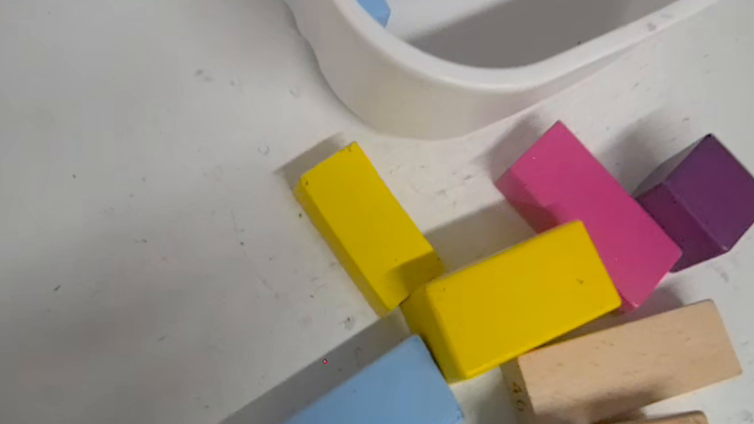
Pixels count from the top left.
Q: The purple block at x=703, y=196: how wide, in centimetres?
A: Roughly 3.3 cm
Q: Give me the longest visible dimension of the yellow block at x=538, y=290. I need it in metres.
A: Roughly 0.060 m
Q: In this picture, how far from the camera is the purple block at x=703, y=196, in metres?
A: Roughly 0.221 m
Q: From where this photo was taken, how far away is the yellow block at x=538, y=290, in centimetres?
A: Roughly 20.3 cm
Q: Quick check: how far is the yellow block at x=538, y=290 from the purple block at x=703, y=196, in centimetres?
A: Roughly 6.8 cm
